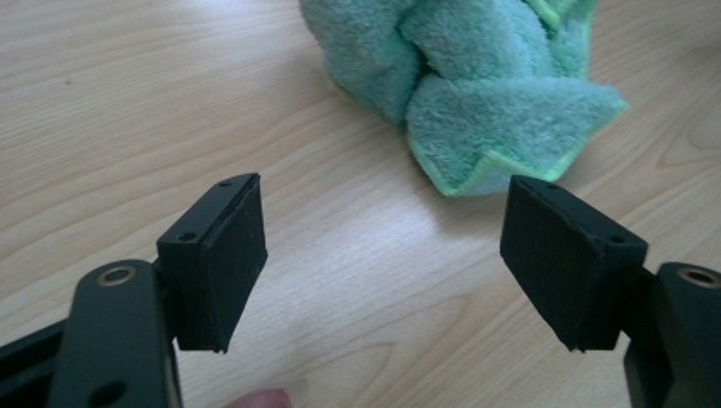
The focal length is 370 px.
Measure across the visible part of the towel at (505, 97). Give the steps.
Real size: about 12.7 cm
Endpoints: (354, 97), (621, 97)
Apparent size = 621 - 354 = 267 px
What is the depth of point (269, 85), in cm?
21.2
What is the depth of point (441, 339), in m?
0.15
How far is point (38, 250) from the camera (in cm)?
15.7
